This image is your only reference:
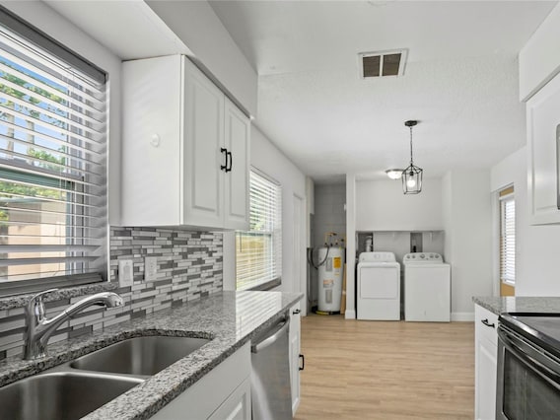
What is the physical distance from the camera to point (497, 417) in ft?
6.39

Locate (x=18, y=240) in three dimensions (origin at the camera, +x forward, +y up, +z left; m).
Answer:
(1.44, -0.10, 0.89)

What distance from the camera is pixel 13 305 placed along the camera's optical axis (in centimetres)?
130

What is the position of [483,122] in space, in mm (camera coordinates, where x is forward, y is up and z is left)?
(4057, 824, -1923)

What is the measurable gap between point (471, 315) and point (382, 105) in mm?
4340

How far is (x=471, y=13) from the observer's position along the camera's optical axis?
2075 millimetres

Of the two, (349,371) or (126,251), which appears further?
(349,371)

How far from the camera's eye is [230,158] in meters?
2.37

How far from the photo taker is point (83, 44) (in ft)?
5.62

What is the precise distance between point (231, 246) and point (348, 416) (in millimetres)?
1524

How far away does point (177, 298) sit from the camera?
2376 millimetres

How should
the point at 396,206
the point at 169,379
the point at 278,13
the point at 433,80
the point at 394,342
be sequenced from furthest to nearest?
1. the point at 396,206
2. the point at 394,342
3. the point at 433,80
4. the point at 278,13
5. the point at 169,379

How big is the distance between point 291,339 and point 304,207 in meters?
4.65

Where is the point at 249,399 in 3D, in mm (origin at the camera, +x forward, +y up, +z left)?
(1716, -762, 121)

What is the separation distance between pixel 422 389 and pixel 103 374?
9.75 feet

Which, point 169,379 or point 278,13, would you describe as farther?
point 278,13

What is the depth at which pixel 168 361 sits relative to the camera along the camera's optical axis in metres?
1.71

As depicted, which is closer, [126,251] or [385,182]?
[126,251]

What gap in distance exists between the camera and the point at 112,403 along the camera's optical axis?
971 millimetres

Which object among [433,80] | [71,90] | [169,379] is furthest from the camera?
[433,80]

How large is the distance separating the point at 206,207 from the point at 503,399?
160cm

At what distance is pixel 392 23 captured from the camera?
7.17 feet

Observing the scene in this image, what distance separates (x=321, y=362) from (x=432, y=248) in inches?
156
